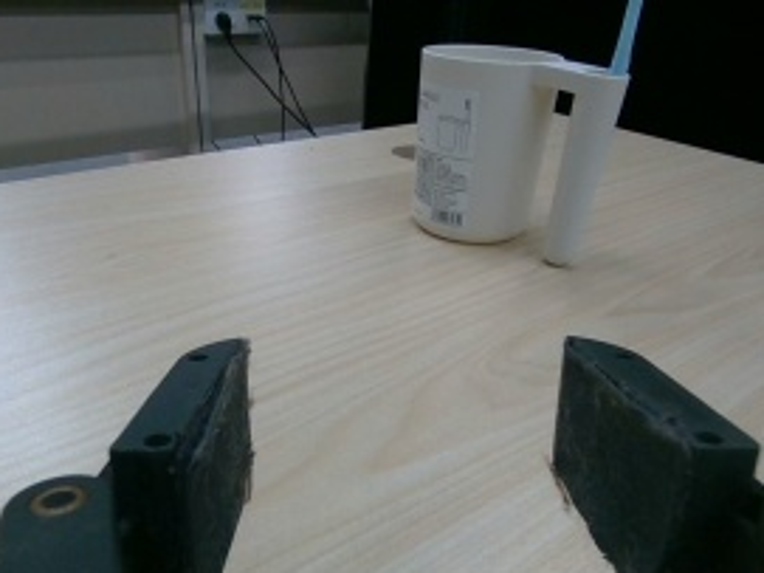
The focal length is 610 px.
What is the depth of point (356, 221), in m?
0.374
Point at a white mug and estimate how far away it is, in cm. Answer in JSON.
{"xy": [489, 86], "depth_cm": 30.0}
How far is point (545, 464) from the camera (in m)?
0.201
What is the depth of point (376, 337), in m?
0.262
